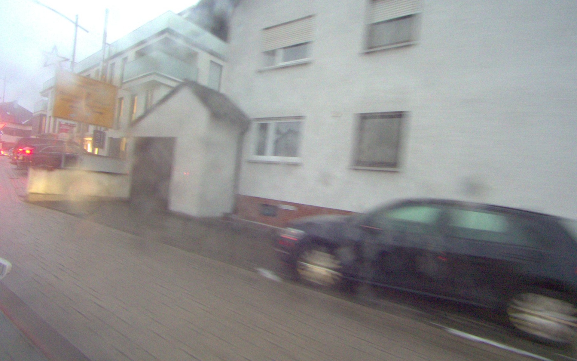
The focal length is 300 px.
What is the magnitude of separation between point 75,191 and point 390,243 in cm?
984

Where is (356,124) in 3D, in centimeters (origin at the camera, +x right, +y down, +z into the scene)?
(166, -153, 744)

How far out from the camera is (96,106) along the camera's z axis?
1017 cm

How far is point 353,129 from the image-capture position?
293 inches

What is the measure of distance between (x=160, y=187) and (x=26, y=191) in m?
5.03

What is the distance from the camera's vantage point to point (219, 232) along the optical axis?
29.9ft

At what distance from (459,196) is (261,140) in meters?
6.05

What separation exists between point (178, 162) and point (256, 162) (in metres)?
2.41

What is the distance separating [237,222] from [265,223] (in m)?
0.85

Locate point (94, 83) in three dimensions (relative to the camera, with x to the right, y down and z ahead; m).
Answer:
(-6.62, -3.42, 10.05)

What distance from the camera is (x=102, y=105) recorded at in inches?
405

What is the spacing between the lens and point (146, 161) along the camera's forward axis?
10.4m

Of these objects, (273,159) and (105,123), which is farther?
(105,123)

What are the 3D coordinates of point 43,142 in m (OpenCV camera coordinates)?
(-7.71, -1.37, 9.27)

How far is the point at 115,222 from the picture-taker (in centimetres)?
694

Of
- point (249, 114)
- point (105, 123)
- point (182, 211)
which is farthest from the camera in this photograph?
point (105, 123)

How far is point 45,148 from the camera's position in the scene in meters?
9.39

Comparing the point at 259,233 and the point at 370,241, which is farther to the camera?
the point at 259,233

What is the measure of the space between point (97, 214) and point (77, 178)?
2.60 metres

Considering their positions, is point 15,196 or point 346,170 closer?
point 346,170

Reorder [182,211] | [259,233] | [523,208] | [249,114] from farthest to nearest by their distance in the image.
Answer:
[249,114] → [182,211] → [259,233] → [523,208]

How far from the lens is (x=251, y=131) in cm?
948

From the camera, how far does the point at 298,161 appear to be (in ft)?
27.8
